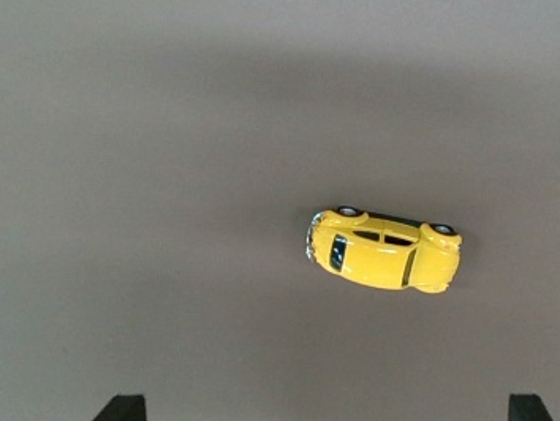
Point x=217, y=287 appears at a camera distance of 48.2 cm.
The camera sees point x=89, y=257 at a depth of 48.9 cm.
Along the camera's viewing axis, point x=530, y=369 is 46.8 cm out.
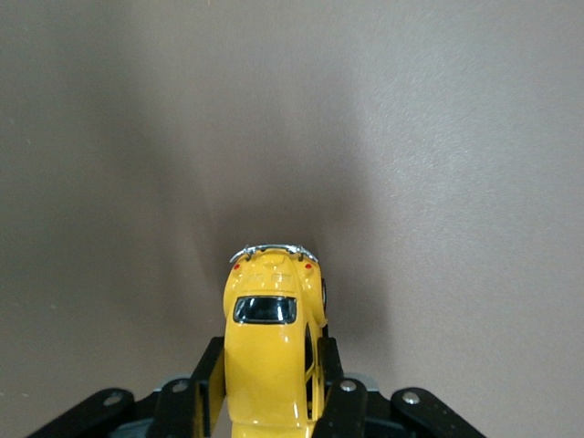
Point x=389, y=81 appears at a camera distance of 15.9 cm.
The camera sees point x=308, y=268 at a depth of 15.6 cm.
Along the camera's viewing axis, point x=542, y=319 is 16.7 cm out.
